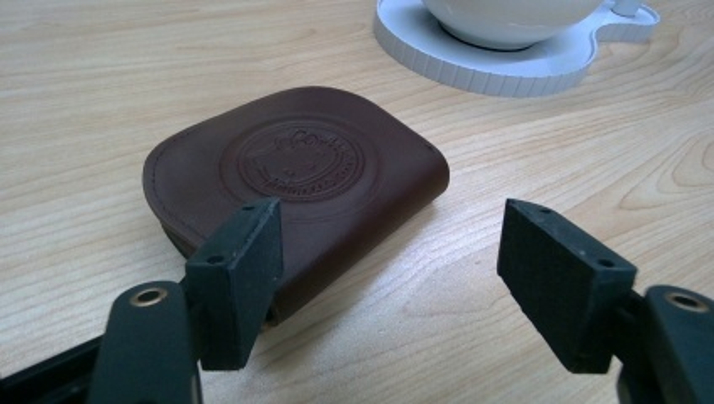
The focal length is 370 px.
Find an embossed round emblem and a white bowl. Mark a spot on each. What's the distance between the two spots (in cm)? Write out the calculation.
Embossed round emblem: pixel (300, 160), depth: about 14.4 cm
White bowl: pixel (497, 24), depth: about 22.4 cm
Gap across the image: about 14.3 cm
Depth gap = 22.4 - 14.4 = 8.0 cm
Total distance = sqrt(gap across the image^2 + depth gap^2) = sqrt(14.3^2 + 8.0^2) = 16.4 cm
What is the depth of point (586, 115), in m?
0.23
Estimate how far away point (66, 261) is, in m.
0.14
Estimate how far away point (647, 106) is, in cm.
24.7
